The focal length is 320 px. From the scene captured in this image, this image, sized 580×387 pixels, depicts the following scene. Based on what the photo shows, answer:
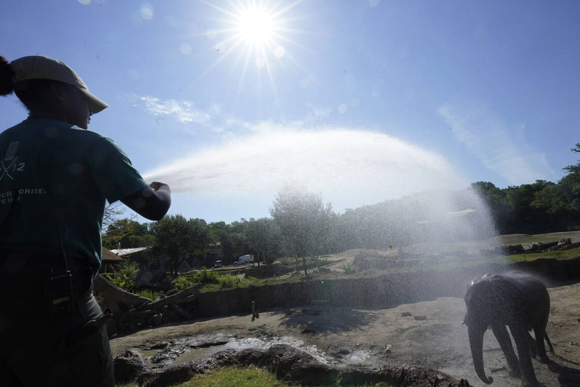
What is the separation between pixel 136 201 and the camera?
5.52 feet

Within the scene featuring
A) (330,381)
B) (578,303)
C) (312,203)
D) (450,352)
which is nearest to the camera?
(330,381)

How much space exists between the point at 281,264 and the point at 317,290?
73.4ft

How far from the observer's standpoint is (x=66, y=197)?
1.60 m

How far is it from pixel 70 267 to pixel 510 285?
654 centimetres

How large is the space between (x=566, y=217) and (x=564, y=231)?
13346mm

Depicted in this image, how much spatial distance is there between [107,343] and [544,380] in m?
7.27

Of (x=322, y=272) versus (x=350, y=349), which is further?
(x=322, y=272)

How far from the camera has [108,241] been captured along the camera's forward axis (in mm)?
25144

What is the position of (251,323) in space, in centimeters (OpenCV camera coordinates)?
(-159, 545, 1366)

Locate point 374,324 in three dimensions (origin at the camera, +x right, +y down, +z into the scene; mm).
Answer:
(3103, 4766, 11690)

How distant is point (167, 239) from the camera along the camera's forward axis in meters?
43.6

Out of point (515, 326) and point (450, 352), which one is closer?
point (515, 326)

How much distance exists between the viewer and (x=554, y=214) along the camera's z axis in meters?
53.7

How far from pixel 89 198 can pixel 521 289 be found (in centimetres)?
673

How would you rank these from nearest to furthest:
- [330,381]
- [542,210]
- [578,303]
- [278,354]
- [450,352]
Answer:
1. [330,381]
2. [278,354]
3. [450,352]
4. [578,303]
5. [542,210]

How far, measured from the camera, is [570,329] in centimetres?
826

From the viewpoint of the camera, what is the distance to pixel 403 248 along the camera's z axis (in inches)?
1503

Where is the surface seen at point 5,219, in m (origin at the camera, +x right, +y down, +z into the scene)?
(-1.28, 0.12, 1.50)

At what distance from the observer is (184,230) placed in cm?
4486

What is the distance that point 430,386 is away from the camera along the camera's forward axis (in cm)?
430

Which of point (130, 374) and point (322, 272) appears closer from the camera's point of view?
point (130, 374)

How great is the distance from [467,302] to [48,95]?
6504 mm
